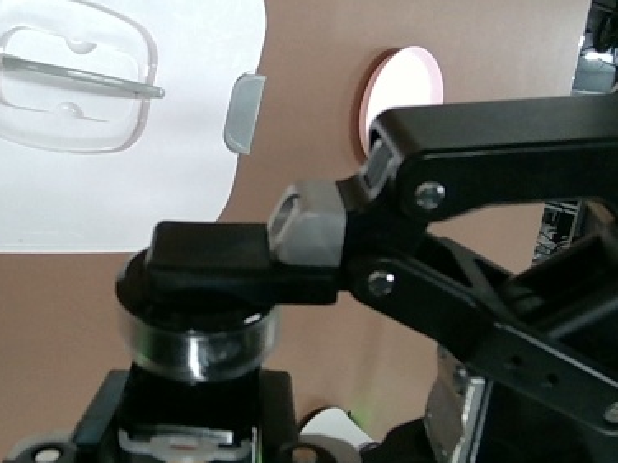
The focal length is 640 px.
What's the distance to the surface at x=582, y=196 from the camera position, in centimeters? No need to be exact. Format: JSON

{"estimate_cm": 15}

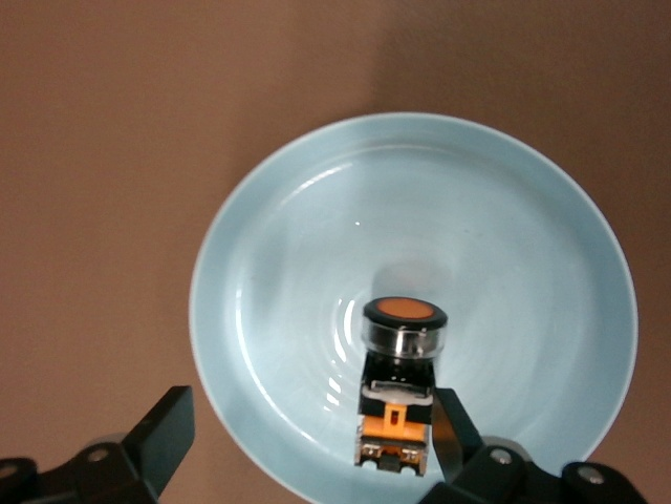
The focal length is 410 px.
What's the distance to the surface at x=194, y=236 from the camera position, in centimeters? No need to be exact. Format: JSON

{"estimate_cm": 20}

